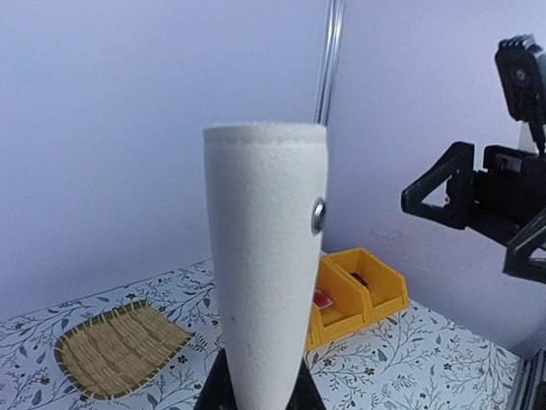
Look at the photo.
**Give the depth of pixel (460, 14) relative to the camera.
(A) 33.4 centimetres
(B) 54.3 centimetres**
B

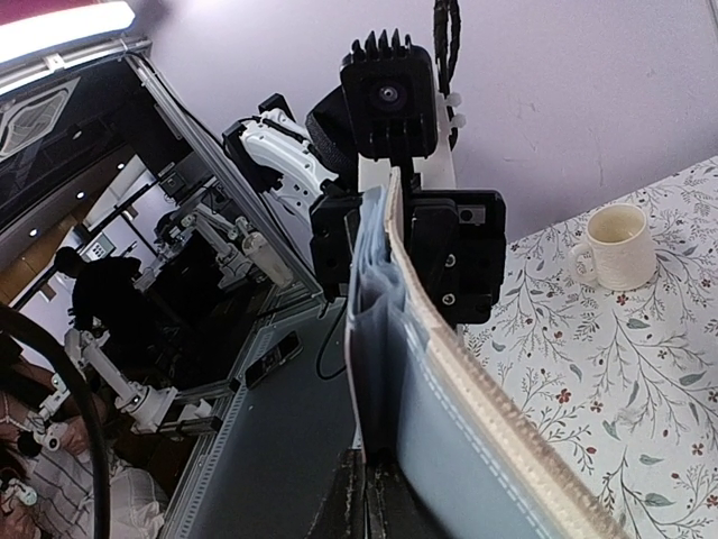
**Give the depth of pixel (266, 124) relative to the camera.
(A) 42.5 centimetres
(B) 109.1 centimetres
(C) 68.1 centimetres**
A

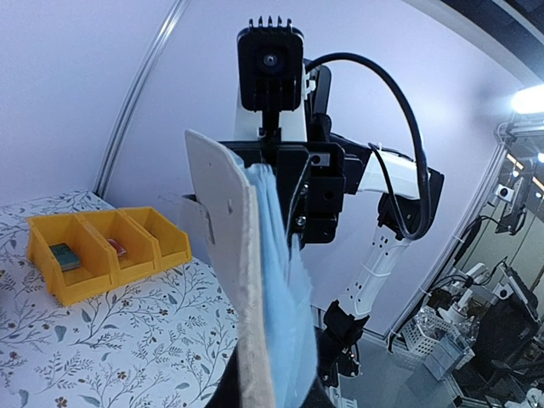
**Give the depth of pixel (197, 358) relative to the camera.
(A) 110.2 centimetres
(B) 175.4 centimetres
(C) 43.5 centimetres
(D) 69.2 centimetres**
C

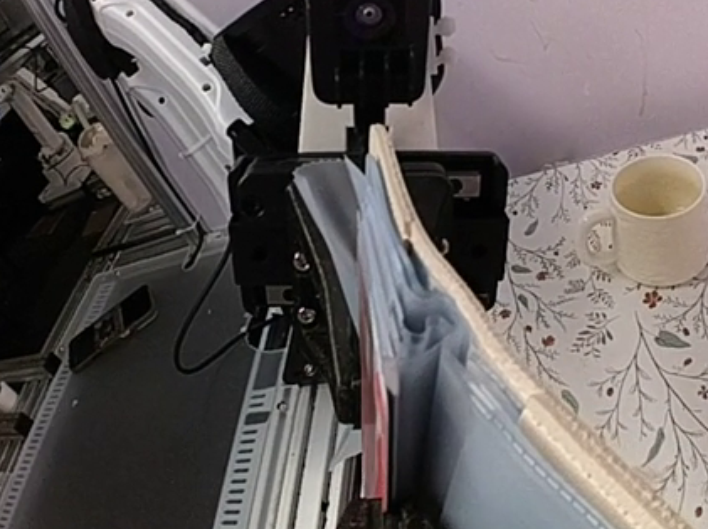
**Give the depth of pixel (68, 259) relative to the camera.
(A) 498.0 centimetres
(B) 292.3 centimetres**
B

